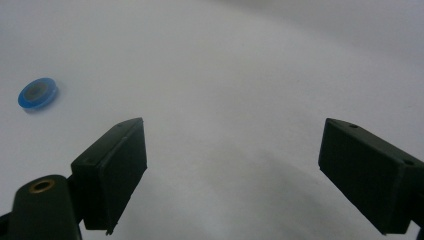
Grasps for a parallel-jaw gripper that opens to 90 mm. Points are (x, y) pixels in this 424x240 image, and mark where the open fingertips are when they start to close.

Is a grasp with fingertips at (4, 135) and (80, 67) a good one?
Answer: Yes

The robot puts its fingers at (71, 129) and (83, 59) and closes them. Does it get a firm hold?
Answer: No

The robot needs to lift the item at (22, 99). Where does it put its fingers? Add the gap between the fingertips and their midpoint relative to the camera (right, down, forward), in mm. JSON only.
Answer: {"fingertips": [[13, 121], [68, 74]], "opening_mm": 52, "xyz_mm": [-133, -18, 170]}

